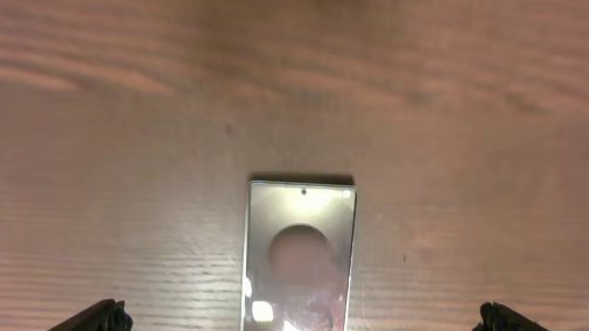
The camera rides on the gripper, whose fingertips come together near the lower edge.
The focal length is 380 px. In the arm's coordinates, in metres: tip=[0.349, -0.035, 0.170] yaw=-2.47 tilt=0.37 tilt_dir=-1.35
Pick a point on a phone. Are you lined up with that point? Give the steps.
Phone: pixel (299, 212)
Going straight down, the gripper lands at: (270, 208)
Offset right in the picture ≈ 0.020 m
Offset up in the picture ≈ -0.003 m
Picture right, in the arm's axes = (cos(yaw), sin(yaw)) = (cos(-2.47), sin(-2.47)) = (-0.783, -0.622)
Picture up, in the arm's axes = (-sin(yaw), cos(yaw)) = (0.622, -0.783)
Move = offset right × picture right + offset up × picture up = 0.020 × (-0.783, -0.622) + (-0.003) × (0.622, -0.783) = (-0.018, -0.010) m
Goal = tip + move = (0.349, -0.035) + (-0.018, -0.010) = (0.331, -0.045) m
Distance to move = √((-0.018)² + (-0.010)²) = 0.021 m
Lined up (within 0.02 m)? 0.021 ≥ 0.02, so no
